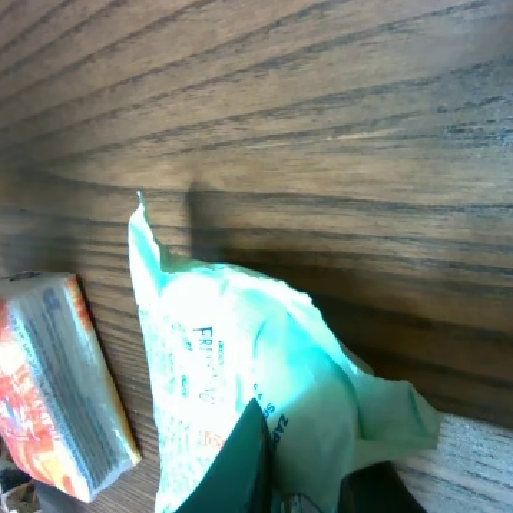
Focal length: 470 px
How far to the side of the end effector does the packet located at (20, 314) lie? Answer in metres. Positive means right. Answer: -0.088
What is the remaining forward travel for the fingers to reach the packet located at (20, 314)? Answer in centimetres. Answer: 4.7
